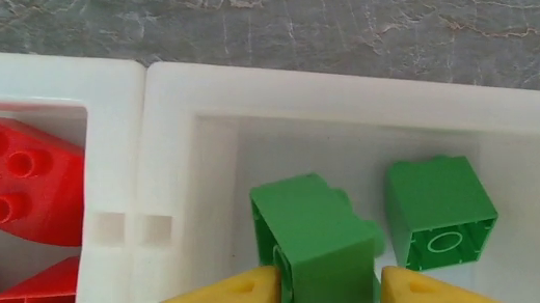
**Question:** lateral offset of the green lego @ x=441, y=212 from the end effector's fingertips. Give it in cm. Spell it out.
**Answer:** four centimetres to the right

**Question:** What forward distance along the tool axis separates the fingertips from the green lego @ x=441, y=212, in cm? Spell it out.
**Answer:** four centimetres

